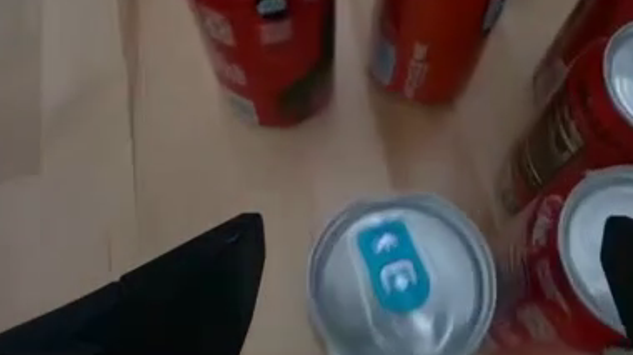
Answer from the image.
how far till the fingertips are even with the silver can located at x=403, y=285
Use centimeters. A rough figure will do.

Roughly 3 cm ahead of the tips.

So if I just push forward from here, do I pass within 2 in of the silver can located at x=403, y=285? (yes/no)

yes

